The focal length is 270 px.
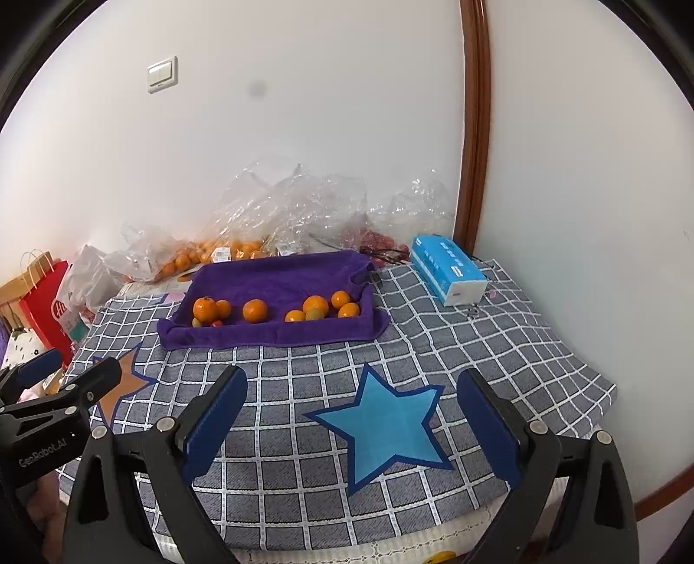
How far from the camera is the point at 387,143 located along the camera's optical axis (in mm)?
588

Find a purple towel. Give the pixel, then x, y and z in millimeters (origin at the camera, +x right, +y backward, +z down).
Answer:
(277, 278), at (-150, -523, -35)

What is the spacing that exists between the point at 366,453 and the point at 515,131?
68.6cm

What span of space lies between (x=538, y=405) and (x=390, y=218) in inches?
19.99

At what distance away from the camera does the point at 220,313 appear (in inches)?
16.17

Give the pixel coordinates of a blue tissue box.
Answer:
[449, 273]

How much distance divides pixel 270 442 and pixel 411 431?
161mm

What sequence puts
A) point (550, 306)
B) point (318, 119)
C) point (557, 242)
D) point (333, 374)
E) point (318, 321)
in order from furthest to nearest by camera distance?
1. point (318, 119)
2. point (550, 306)
3. point (557, 242)
4. point (318, 321)
5. point (333, 374)

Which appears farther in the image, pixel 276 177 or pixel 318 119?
pixel 276 177

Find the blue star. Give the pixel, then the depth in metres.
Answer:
(386, 425), 0.280 metres

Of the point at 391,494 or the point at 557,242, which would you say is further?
the point at 557,242

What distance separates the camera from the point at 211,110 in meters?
0.46

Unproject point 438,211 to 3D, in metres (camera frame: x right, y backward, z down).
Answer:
(0.205, -0.592, -0.201)

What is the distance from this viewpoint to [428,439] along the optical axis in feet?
0.86

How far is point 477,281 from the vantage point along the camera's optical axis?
0.43 meters

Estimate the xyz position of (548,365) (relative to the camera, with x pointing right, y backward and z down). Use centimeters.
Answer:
(30.9, -32.9, 11.1)

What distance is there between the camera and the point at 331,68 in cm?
45.5

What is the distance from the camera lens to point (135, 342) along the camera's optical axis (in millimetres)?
373

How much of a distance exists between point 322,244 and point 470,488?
0.51 meters

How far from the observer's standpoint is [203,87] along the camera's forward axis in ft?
1.36

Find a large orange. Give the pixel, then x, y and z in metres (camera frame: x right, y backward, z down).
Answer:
(204, 309), at (-0.229, -0.373, 0.021)
